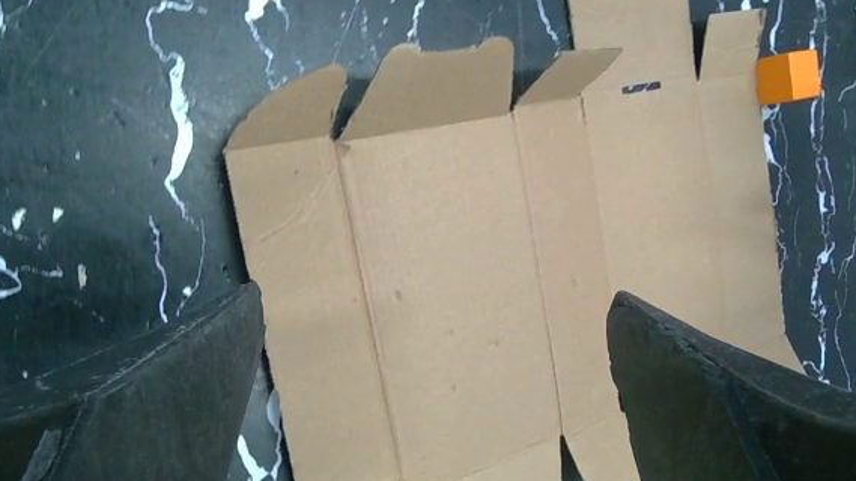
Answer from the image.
### If the next step is grabbing the small orange block near [789, 77], which way, right or left in the camera image, should the gripper head?
Right

### Which side of the small orange block near [789, 77] do I put my fingers on to slide it farther from the gripper, left or right, in the camera view?
Left

